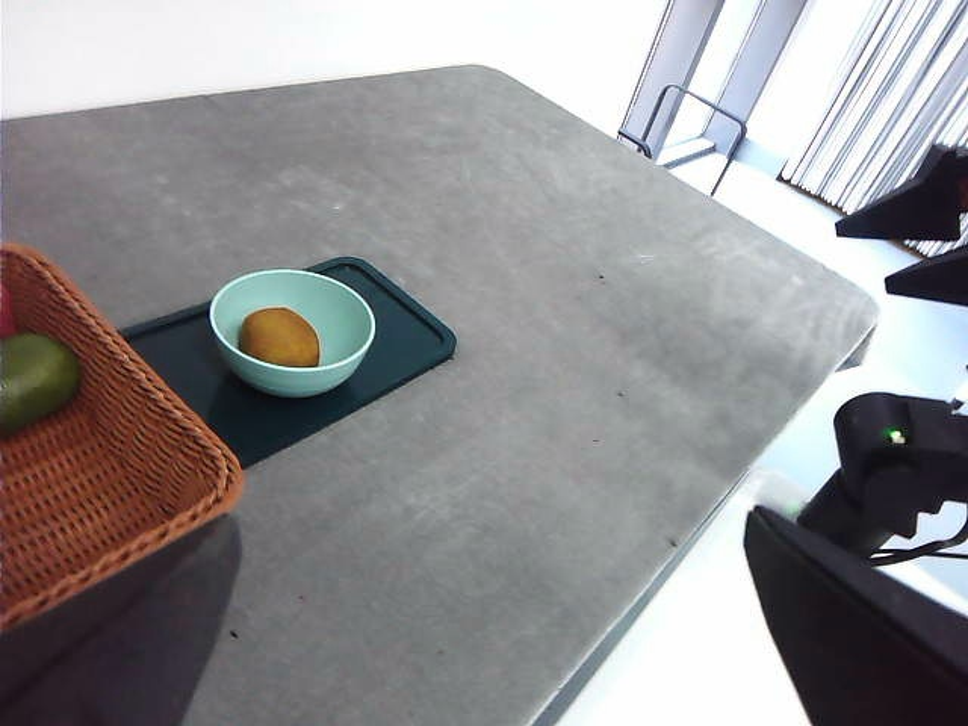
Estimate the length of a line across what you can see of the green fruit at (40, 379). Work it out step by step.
True size ≈ 5.4 cm
Edges: (40, 335), (40, 418)
Size in pixels = 418 - 335 = 83 px
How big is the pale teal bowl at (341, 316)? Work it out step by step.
True size ≈ 11.9 cm
Edges: (215, 333), (374, 333)
Size in pixels = 374 - 215 = 159 px
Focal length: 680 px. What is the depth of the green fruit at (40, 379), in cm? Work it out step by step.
Depth = focal length × true size / size in pixels = 680 × 5.4 / 83 = 44.2 cm
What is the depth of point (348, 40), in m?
0.99
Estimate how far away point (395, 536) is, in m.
0.48
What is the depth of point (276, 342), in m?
0.52
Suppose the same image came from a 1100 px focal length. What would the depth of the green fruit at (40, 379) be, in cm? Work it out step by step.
Depth = focal length × true size / size in pixels = 1100 × 5.4 / 83 = 71.6 cm
